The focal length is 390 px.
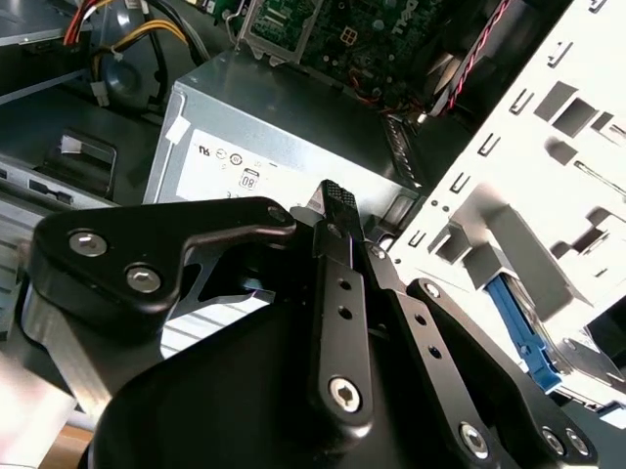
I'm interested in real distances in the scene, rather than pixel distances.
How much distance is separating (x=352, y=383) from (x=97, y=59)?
13.47 inches

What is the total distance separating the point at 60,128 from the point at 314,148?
21.1 cm

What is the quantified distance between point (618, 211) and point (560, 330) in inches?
7.19

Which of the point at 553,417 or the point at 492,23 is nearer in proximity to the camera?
the point at 553,417

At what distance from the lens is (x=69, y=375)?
0.228ft

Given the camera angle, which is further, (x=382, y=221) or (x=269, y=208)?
(x=382, y=221)

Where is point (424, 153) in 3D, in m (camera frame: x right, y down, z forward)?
(0.077, -0.054, 0.264)

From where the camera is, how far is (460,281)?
0.44 meters

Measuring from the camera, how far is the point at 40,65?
0.858 ft

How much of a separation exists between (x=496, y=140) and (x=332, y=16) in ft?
0.57

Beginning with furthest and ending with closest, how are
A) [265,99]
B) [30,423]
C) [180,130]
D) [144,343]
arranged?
[30,423], [265,99], [180,130], [144,343]

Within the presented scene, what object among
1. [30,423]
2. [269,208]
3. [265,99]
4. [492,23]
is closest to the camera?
[269,208]

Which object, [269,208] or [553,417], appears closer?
[553,417]

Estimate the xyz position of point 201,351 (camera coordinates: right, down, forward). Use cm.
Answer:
(-2.0, 2.1, 6.9)

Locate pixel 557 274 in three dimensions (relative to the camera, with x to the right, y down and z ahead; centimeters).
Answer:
(18.8, 3.2, 29.3)

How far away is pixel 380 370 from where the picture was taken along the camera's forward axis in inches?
3.24

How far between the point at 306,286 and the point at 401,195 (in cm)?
12.9

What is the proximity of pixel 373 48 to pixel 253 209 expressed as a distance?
0.784 feet

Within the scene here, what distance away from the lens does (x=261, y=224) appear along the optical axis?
0.346 feet

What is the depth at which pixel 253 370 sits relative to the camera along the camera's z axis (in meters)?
0.07

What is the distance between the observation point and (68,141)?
0.21 metres

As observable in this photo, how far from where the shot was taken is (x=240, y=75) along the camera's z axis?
0.780 feet

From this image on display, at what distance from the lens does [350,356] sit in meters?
0.07
